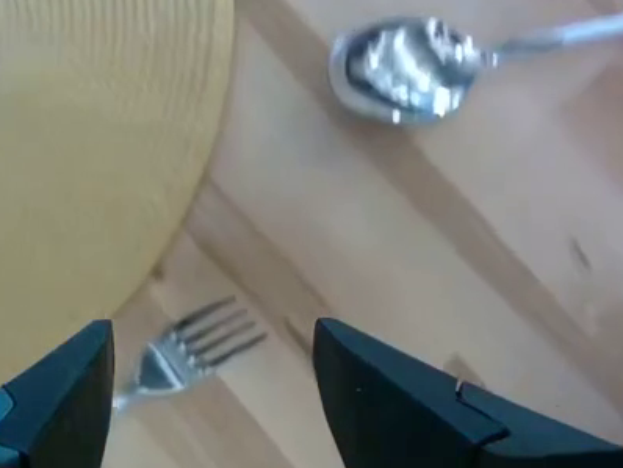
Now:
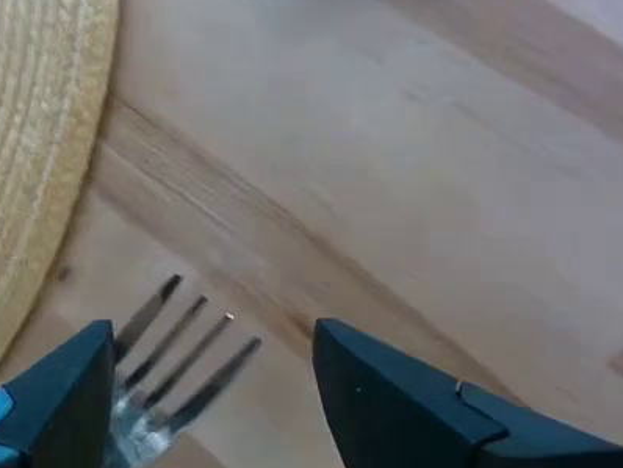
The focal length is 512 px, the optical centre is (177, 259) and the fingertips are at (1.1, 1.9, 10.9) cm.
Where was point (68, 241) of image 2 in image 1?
[164, 256]
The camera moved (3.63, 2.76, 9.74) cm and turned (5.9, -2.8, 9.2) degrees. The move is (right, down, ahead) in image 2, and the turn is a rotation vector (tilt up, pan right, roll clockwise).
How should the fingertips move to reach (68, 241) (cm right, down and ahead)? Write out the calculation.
In image 1: (164, 256)
Lens distortion: small
Without the rotation = (164, 256) rotated by (-5.9, 2.8, -9.2) degrees = (193, 309)
Parallax in x = 193 - 68 = 125 px
Pixels from centre = 193 - 177 = 16 px
Depth = (focal length * move right - pixels from centre * move ahead) / parallax = (512 * 3.63 - 16 * 9.74) / 125 = (1858.56 - 155.84) / 125 = 1702.72 / 125 = 13.6 cm
Right of the camera = (x - centre x) * depth / focal length = (68 - 177) * 13.6 / 512 = -2.9 cm
Down from the camera = (y - centre y) * depth / focal length = (241 - 259) * 13.6 / 512 = -0.5 cm
Offset = (right, down, depth) - fingertips = (-2.9, -0.5, 13.6) - (1.1, 1.9, 10.9) = (-4.0, -2.4, 2.7) cm
Would closing now pinch that exact spot? no
